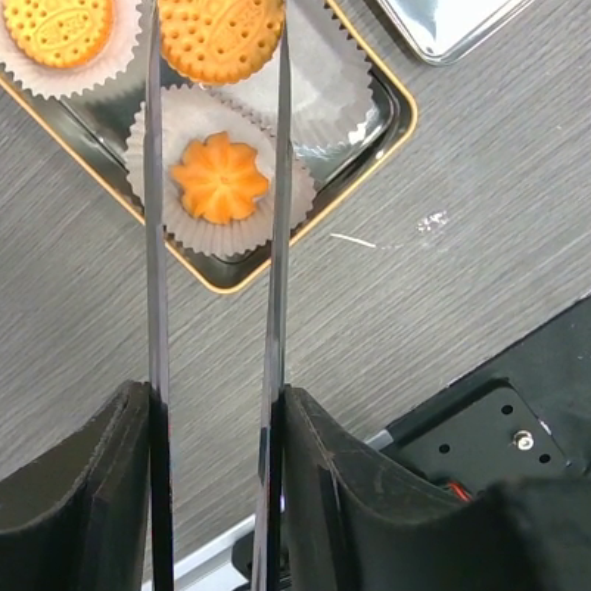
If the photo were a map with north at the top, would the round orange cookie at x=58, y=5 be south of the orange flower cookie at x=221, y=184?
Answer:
No
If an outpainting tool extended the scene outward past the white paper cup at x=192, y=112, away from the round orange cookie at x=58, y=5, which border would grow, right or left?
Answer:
Right
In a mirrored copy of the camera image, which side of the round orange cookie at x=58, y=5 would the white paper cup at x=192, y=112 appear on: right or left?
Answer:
Left
